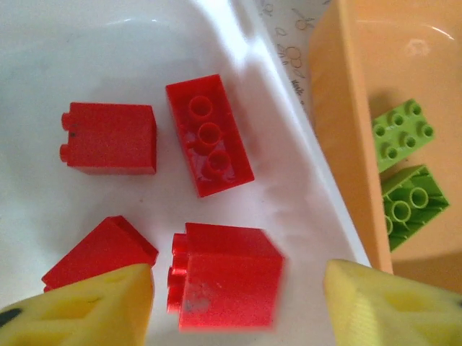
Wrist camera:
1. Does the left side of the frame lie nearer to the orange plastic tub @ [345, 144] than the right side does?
no
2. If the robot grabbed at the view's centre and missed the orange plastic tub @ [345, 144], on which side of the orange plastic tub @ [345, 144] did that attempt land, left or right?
left
